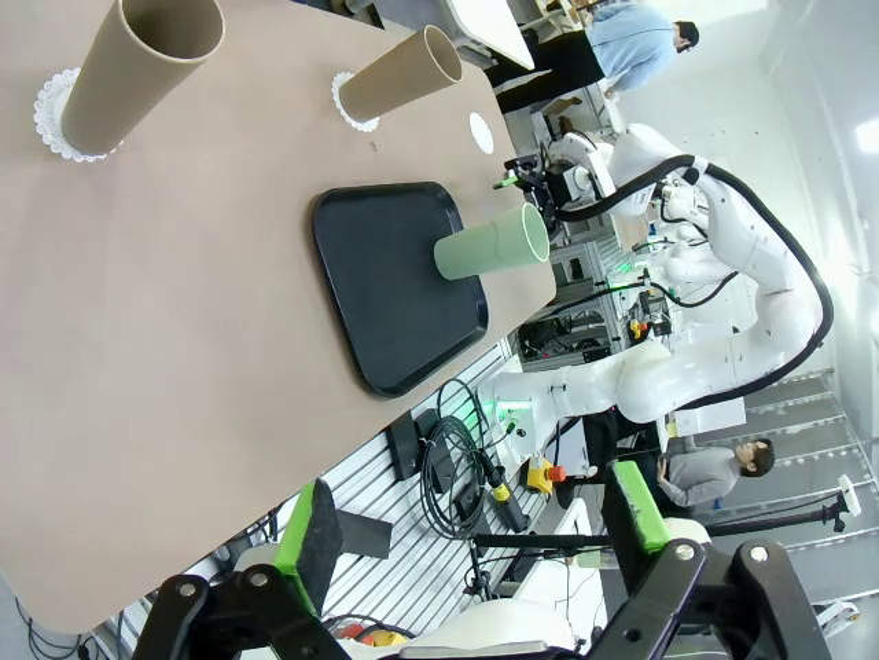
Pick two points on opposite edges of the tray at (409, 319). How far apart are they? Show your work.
Physical size: about 26.4 cm
Edge pixels: (372, 187), (433, 371)
Size in pixels = sqrt((433 - 372)^2 + (371 - 187)^2) = 194 px
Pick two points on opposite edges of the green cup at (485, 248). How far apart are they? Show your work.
Physical size: about 17.0 cm
Edge pixels: (437, 264), (544, 229)
Size in pixels = sqrt((544 - 437)^2 + (264 - 229)^2) = 113 px
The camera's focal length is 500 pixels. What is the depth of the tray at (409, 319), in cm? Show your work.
Depth = focal length * physical size / size in pixels = 500 * 26.4 / 194 = 68.0 cm
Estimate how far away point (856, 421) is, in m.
3.555
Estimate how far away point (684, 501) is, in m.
2.745
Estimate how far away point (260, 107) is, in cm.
51.0
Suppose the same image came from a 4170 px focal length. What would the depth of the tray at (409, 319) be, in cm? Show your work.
Depth = focal length * physical size / size in pixels = 4170 * 26.4 / 194 = 567.5 cm
